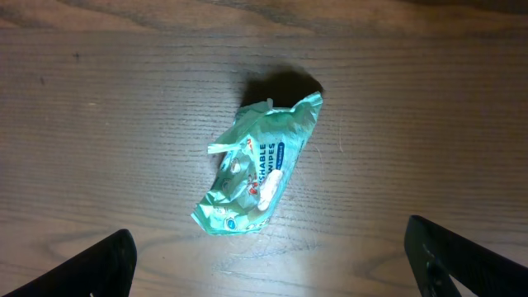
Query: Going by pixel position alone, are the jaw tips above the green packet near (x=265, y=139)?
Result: No.
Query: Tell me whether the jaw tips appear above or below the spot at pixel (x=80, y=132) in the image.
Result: In the image, the jaw tips are below the spot at pixel (x=80, y=132).
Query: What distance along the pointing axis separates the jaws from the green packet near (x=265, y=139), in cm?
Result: The green packet near (x=265, y=139) is 7.2 cm ahead.
